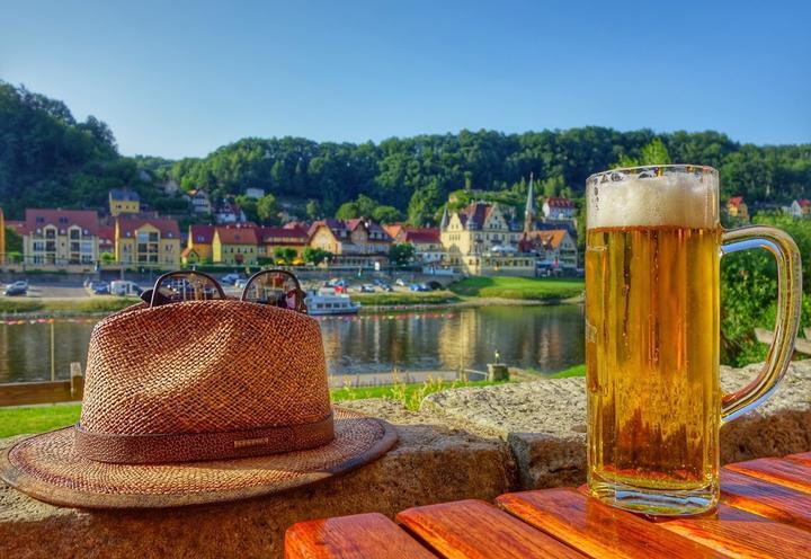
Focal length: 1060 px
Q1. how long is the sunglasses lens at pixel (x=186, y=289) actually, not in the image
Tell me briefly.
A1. About 0.055 metres.

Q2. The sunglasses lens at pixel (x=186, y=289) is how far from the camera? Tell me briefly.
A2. Around 0.972 metres.

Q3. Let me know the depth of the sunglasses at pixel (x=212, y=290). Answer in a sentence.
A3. I'd say 0.973 metres.

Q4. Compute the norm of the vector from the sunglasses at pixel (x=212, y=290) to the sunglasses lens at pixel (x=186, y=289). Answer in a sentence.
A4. It comes to 0.024 metres.

